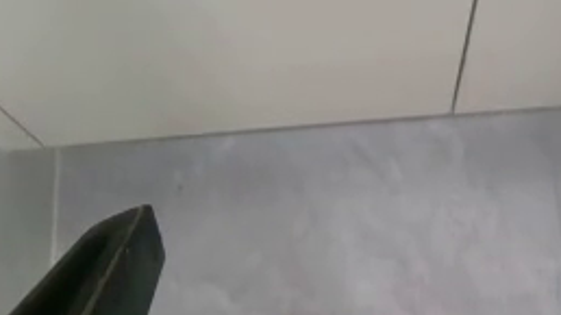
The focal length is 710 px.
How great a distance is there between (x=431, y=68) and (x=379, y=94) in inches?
2.14

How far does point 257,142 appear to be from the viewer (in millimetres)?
791

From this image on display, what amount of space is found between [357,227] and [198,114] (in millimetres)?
213

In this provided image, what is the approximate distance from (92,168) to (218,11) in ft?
1.096

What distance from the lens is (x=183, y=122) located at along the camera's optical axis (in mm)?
648

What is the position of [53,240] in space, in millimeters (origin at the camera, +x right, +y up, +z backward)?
(-232, -88, -766)

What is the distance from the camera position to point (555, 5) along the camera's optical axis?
1.722 feet

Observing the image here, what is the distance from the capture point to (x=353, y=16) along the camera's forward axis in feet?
1.728

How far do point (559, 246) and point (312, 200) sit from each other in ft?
0.878

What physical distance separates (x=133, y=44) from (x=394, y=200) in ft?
1.091

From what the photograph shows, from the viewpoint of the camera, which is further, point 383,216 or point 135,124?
point 383,216

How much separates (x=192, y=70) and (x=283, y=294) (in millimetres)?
259

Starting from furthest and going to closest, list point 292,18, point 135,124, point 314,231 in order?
point 314,231, point 135,124, point 292,18

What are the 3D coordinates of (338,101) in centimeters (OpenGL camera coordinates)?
(5.2, 4.9, -63.7)

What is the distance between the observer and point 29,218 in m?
0.732

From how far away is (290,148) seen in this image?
0.784 metres

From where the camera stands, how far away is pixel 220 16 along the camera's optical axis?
1.699 feet

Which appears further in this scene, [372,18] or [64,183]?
[64,183]

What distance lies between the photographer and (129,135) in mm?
662

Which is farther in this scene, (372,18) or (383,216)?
(383,216)

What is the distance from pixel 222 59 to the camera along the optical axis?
0.565 metres

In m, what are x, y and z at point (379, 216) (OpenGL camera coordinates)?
(0.105, -0.062, -0.747)

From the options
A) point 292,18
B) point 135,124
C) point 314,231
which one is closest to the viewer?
point 292,18
